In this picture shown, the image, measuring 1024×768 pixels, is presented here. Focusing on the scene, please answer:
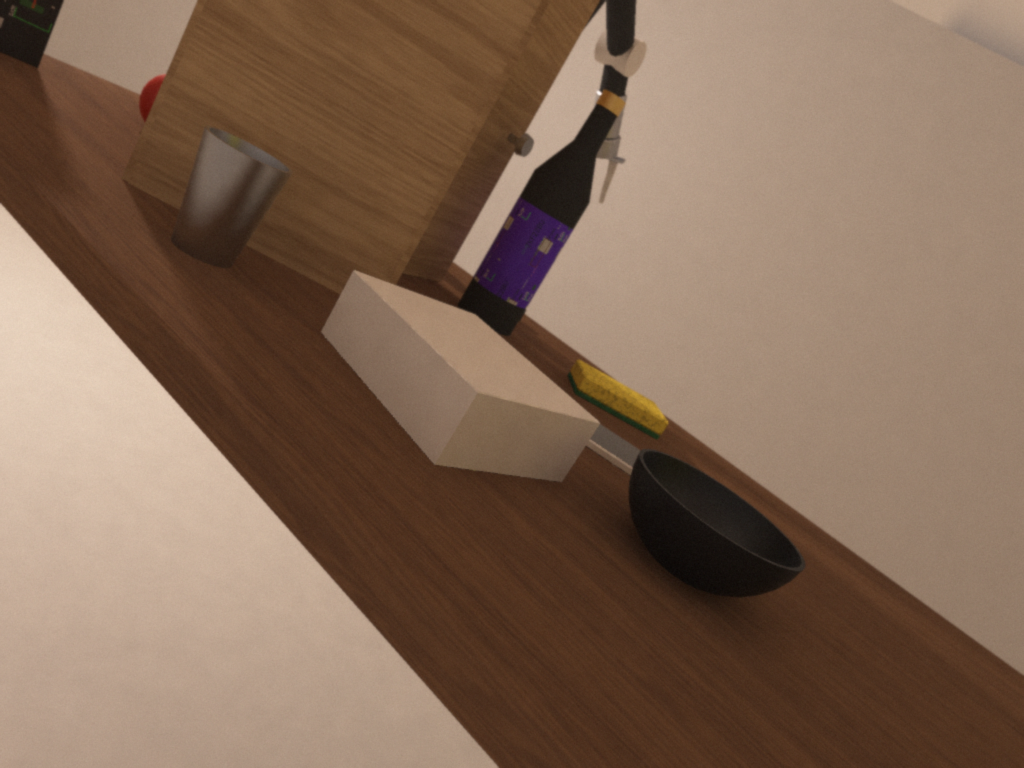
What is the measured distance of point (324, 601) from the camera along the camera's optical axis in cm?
173.1

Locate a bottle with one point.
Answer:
[539, 225]

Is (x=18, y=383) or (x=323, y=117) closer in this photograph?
(x=323, y=117)

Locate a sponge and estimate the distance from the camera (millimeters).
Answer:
[617,399], 830 millimeters

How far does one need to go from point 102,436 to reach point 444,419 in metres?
1.691

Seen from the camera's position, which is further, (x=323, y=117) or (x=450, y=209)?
(x=450, y=209)

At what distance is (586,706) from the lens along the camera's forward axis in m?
0.311

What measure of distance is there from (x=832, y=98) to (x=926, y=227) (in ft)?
2.323

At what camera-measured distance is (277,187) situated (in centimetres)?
54.4

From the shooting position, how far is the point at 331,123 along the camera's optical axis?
621mm

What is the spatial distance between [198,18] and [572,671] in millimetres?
562

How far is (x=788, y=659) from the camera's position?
0.478 metres

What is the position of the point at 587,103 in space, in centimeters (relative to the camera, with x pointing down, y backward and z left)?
(-137.4, -363.9, -37.0)

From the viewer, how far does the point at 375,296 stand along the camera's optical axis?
0.513 meters

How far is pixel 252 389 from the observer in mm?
405

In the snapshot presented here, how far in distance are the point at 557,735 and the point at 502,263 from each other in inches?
25.50

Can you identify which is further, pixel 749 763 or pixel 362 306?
pixel 362 306

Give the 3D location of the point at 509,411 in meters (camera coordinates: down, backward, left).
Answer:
(0.017, -0.460, 0.002)

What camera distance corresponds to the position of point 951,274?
325.1 centimetres
